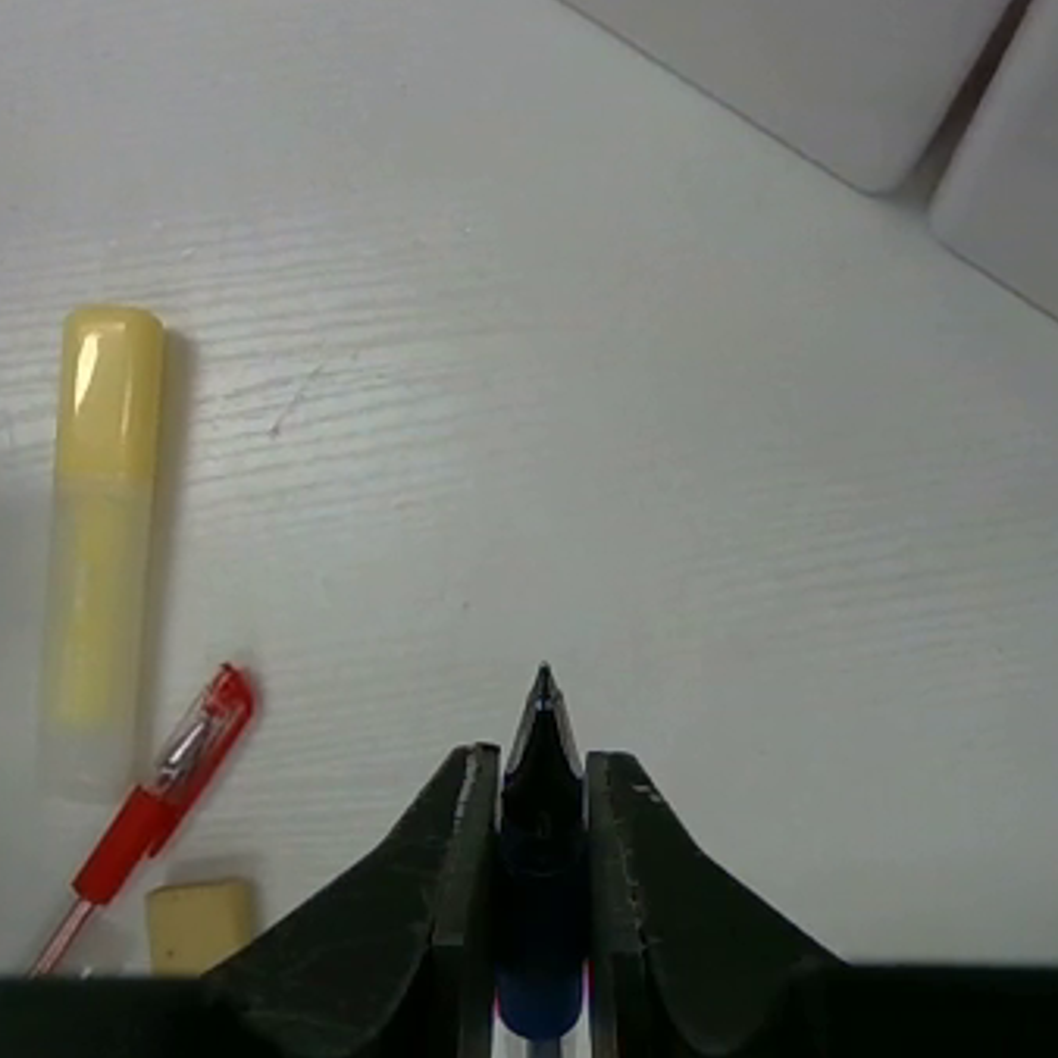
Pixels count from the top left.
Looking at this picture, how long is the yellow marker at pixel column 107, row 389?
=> approx. 115 millimeters
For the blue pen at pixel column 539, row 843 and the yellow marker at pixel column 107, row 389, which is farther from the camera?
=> the yellow marker
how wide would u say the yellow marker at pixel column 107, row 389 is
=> approx. 23 millimeters
